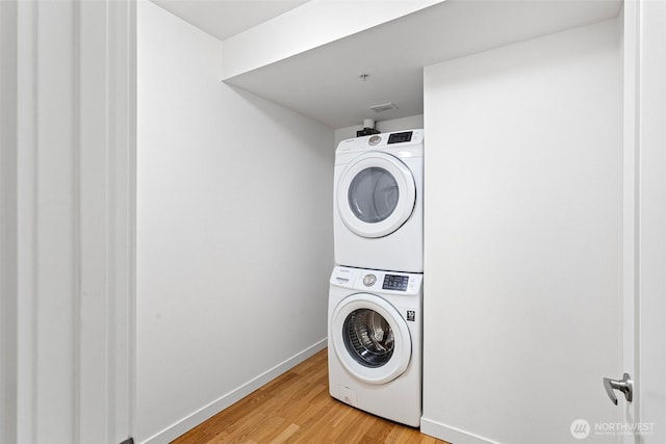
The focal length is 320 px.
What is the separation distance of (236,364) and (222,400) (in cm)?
24

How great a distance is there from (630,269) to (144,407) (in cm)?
218

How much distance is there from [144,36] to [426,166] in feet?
5.70

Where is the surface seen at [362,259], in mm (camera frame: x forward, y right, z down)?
(2234, 208, 263)

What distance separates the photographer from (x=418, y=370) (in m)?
1.95

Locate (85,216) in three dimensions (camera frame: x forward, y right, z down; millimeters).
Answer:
(366, -284, -6)

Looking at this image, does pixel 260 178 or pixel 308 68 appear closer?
pixel 308 68

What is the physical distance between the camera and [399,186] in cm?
206

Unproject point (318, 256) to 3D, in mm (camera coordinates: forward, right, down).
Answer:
(3234, -143, 349)

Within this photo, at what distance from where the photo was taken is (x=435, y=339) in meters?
1.92

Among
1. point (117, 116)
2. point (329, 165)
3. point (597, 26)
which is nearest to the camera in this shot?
point (117, 116)

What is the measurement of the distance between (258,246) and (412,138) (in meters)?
1.39

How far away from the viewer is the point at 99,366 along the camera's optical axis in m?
0.38

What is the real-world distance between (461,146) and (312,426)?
194 cm

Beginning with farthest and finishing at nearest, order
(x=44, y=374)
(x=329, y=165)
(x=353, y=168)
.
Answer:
(x=329, y=165) → (x=353, y=168) → (x=44, y=374)

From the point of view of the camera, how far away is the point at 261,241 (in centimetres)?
253

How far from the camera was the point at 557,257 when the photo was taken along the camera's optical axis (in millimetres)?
1612

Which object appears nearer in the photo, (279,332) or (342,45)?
(342,45)

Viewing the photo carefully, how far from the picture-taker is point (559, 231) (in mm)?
1604

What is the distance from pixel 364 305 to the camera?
6.91 ft

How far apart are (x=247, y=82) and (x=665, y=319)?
2349mm

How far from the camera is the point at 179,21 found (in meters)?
1.89
